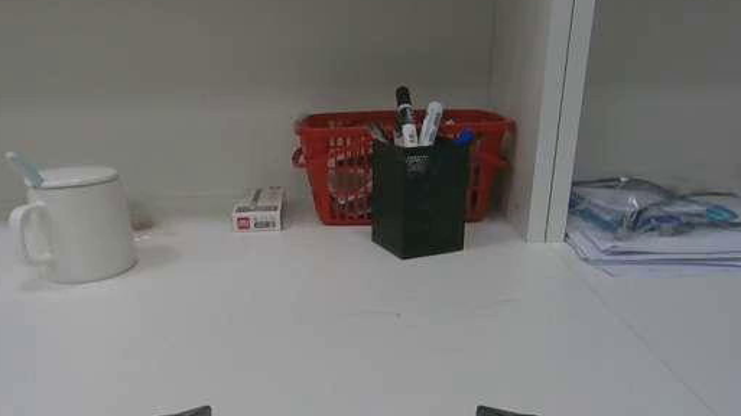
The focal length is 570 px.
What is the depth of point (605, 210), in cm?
56.7
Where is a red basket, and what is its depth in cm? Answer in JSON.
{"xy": [343, 165], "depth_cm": 63.2}
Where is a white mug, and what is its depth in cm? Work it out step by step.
Pixel: (80, 226)
Endpoints: (10, 221), (128, 213)
Apparent size = sqrt((128 - 10)^2 + (221 - 213)^2) = 118 px
Physical size ≈ 10.2 cm
Distance = focal length * physical size / apparent size = 570 * 10.2 / 118 = 49.3 cm
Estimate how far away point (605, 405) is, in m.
0.322
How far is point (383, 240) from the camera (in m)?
0.591
